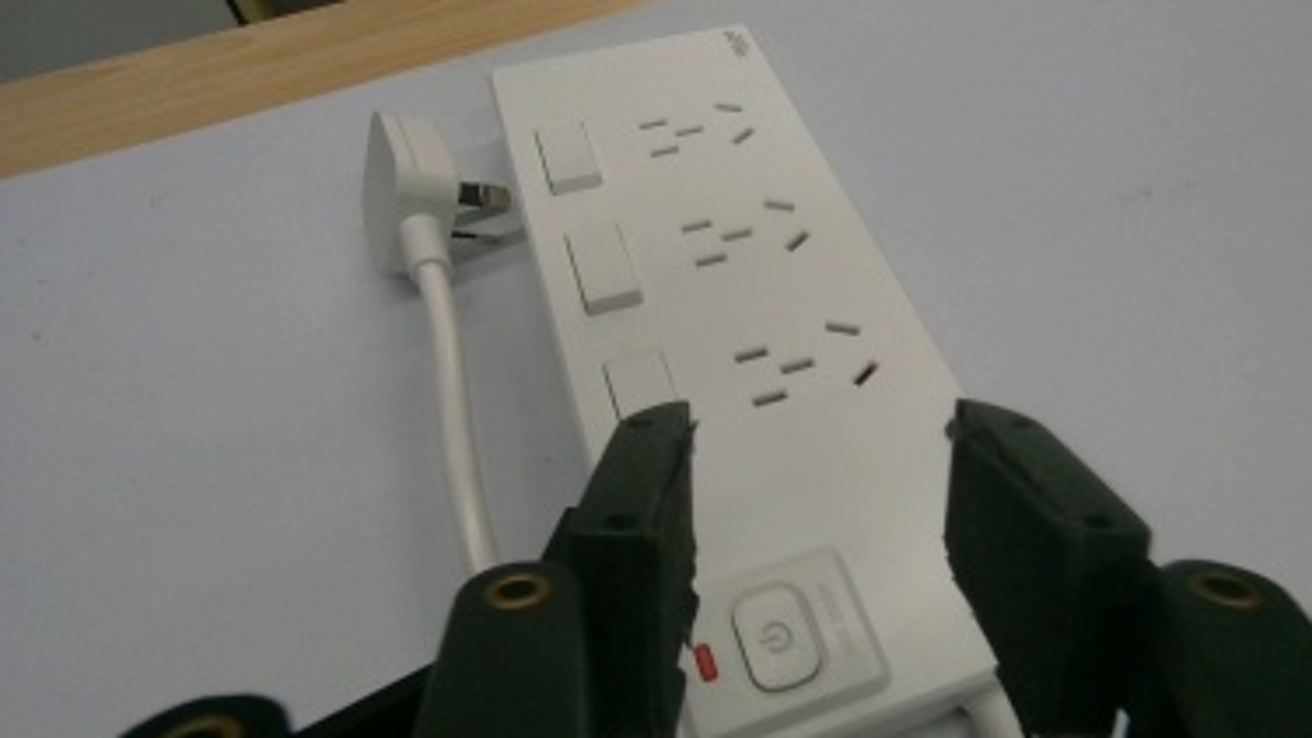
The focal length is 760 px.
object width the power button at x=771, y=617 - 1.4 centimeters
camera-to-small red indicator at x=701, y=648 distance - 14.0 centimeters
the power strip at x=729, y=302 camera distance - 18.7 centimeters
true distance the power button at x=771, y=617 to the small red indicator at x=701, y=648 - 1.4 centimeters
